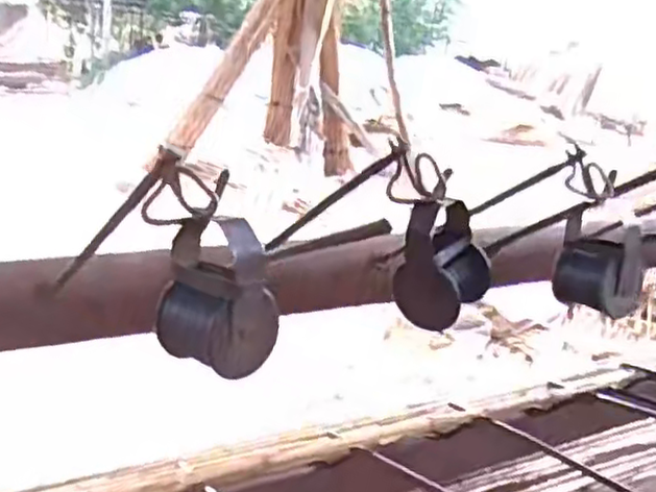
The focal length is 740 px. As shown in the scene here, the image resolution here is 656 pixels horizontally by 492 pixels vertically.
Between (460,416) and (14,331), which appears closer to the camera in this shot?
(14,331)

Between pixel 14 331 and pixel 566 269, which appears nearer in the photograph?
pixel 566 269

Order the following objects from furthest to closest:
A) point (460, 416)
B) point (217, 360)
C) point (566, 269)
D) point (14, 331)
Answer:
point (460, 416)
point (14, 331)
point (566, 269)
point (217, 360)

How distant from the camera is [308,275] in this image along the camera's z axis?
717 millimetres

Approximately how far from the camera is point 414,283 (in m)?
0.437

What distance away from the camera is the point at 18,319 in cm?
61.1

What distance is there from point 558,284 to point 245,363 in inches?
10.48

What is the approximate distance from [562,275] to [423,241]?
0.494 feet

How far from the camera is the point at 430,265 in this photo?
430 millimetres

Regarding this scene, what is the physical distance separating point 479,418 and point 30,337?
45.5 centimetres

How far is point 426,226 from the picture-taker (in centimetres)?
42.6

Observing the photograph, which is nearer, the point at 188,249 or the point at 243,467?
the point at 188,249

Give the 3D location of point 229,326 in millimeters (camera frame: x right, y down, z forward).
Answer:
(-47, 38, 350)

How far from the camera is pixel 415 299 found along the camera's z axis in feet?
1.445

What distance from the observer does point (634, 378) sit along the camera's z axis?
0.975 m

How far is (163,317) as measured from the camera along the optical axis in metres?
0.371

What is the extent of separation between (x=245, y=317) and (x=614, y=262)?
281 mm

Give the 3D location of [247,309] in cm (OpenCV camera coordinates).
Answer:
(-3.9, 3.0, 35.6)

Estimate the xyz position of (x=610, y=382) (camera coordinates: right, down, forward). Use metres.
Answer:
(0.378, 0.182, 0.988)

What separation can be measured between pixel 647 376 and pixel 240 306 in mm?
784

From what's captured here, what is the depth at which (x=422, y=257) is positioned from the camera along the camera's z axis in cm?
42.9

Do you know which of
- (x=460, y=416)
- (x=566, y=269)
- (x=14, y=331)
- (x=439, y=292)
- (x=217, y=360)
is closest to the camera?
(x=217, y=360)

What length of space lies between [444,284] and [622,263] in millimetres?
150
